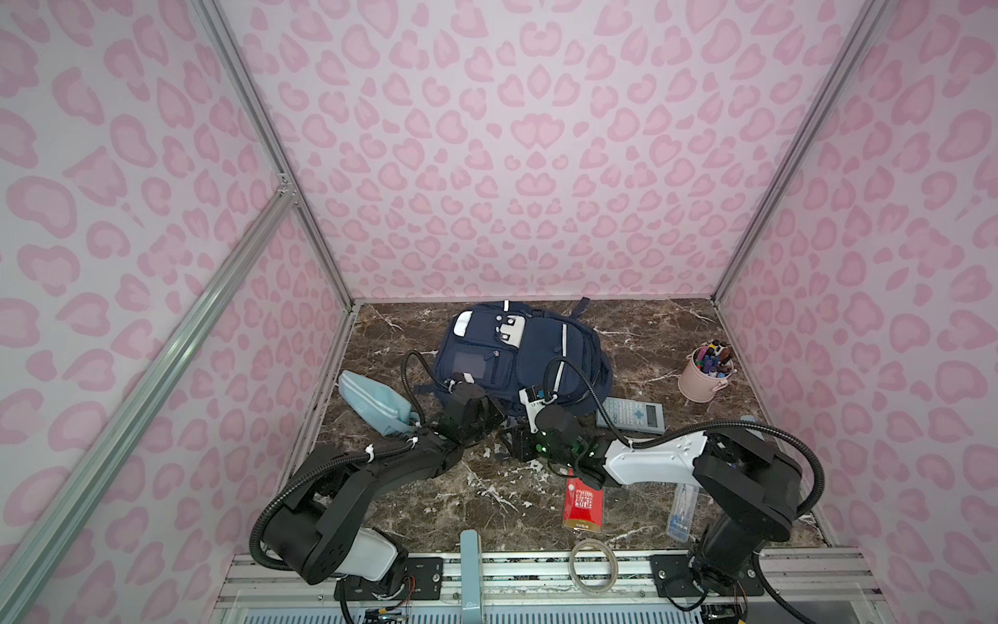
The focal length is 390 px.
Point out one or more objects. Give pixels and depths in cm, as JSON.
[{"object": "aluminium base rail frame", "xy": [602, 581], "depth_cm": 75.9}, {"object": "pink pen holder cup", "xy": [706, 370], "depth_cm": 91.5}, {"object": "teal ruler stand post", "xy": [471, 542], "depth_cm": 74.0}, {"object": "clear tape roll", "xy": [616, 566], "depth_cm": 74.4}]
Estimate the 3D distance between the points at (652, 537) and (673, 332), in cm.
57.8
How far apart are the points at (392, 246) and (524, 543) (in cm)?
83.9
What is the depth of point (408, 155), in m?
0.924
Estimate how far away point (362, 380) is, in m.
0.972
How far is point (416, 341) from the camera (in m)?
1.133
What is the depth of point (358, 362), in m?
1.087
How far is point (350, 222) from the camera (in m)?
1.058
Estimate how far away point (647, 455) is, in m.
0.567
